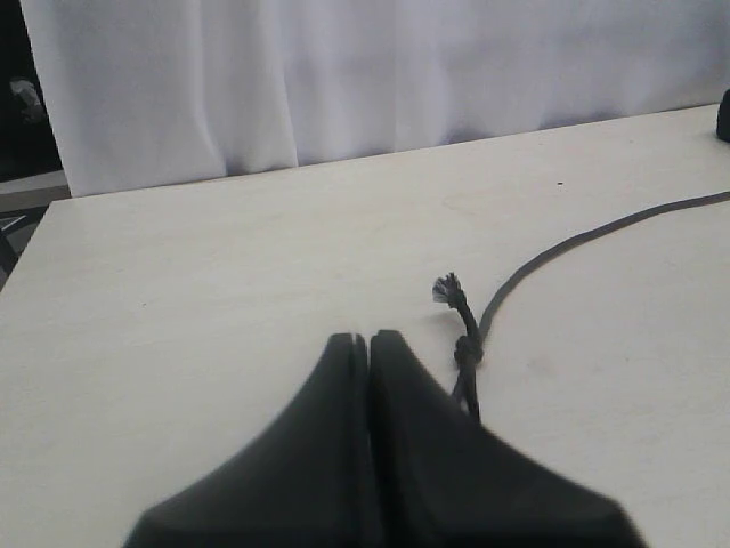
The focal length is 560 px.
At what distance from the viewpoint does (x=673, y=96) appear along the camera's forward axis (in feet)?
2.428

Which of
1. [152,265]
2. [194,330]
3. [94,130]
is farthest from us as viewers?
[94,130]

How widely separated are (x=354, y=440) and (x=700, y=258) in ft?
1.568

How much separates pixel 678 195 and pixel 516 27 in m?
0.261

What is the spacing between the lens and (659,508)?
0.287 meters

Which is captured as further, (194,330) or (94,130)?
(94,130)

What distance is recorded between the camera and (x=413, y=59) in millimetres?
643

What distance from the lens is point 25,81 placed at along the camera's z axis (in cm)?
66.3

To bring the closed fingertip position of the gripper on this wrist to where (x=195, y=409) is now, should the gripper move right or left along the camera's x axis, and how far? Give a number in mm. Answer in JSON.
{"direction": "left", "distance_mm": 109}

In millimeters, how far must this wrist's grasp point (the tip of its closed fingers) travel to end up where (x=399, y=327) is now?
300

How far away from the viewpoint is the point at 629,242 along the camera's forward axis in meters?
0.492

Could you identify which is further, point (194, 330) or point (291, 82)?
point (291, 82)

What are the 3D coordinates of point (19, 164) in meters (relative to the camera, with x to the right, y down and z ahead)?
(-0.427, -0.104, 0.707)

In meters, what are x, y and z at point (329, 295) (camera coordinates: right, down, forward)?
(-0.028, 0.038, 0.457)

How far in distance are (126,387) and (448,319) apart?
232 mm

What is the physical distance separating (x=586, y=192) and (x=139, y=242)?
0.448 m

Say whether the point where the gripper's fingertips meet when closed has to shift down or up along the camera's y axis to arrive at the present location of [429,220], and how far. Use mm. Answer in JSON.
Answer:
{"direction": "up", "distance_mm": 59}

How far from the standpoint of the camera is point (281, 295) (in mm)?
461

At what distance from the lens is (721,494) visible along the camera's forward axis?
290 mm

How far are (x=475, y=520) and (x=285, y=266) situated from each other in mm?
452

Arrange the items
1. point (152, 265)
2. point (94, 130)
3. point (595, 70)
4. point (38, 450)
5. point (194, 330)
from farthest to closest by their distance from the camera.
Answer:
point (595, 70) → point (94, 130) → point (152, 265) → point (194, 330) → point (38, 450)

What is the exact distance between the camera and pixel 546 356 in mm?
381

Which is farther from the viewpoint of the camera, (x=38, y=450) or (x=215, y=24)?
(x=215, y=24)

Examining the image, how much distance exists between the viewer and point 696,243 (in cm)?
48.3

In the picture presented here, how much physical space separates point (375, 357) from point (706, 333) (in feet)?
1.224

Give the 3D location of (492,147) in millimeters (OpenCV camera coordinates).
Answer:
(158, -123, 686)

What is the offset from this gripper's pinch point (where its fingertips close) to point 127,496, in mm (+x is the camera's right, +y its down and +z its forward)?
(-132, 105, 194)
